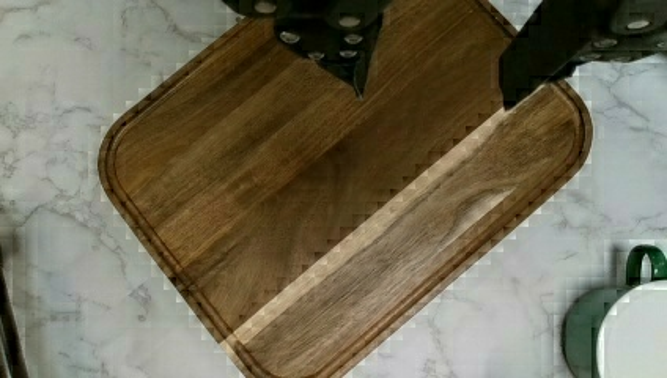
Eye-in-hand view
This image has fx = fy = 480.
From this vantage point, how far off is the surface at (x=198, y=155)?
A) 45.1cm
B) 9.4cm
C) 4.3cm
D) 20.6cm
=> A)
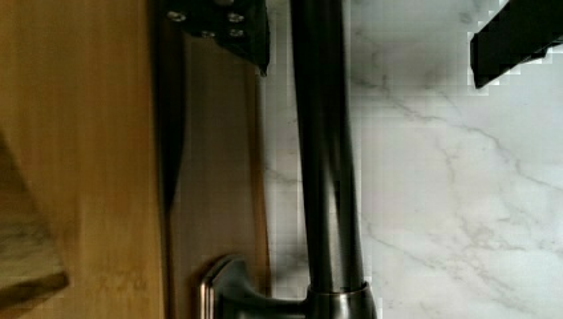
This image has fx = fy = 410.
From this vantage point, how far off is the surface at (x=140, y=182)?
A) 5.5cm
B) 8.3cm
C) 3.6cm
D) 12.6cm
=> D)
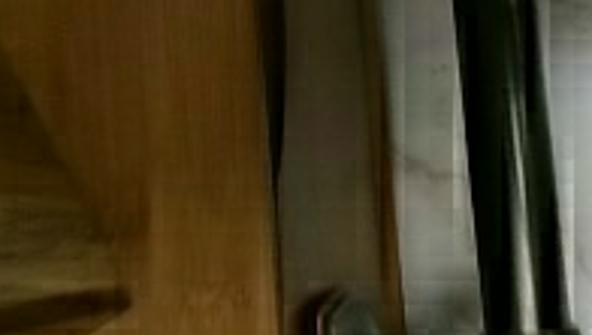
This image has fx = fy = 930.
From this vantage point, how far off is the surface at (x=237, y=55)?
A) 19.8cm
B) 10.2cm
=> A)
